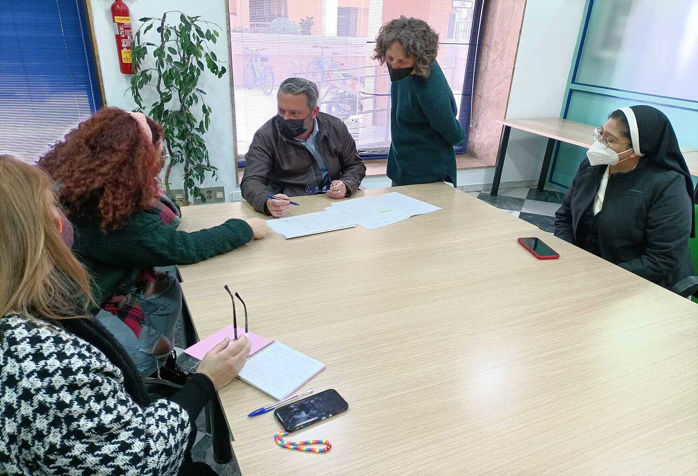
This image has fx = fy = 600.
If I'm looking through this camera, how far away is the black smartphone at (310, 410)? Looks like 3.8 ft.
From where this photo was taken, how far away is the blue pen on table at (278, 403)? The blue pen on table at (278, 403) sits about 3.9 ft away.
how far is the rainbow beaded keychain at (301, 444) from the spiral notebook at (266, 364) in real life About 0.8 ft.
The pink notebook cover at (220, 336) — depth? Looks like 4.5 ft.
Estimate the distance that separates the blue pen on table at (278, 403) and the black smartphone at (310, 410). I'd say 0.2 ft.
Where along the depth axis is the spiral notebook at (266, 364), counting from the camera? Close to 4.3 ft.
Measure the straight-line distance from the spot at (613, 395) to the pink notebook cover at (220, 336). Looks like 2.8 ft.
